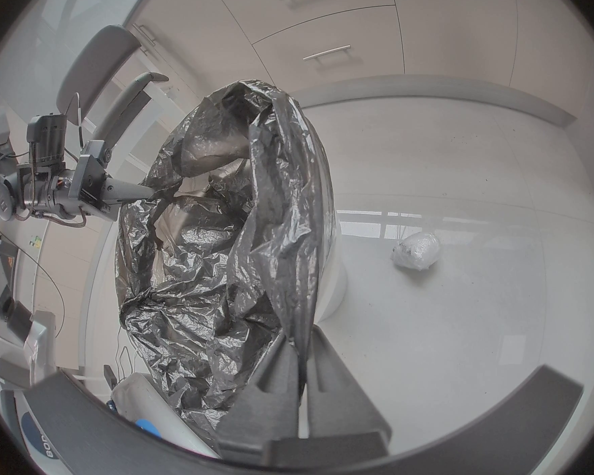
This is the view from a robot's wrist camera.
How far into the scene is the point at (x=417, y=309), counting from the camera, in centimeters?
Roughly 26.8 centimeters.
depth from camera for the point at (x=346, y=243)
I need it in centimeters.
The camera is 37.2 centimeters from the point at (x=346, y=243).
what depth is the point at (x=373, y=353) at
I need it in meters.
I'd estimate 0.270 meters.
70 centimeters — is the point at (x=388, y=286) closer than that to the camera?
Yes
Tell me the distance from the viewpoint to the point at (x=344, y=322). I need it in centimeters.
I'd say 31.3 centimeters.
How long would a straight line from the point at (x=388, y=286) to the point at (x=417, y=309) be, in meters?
About 0.070 meters, straight-line.
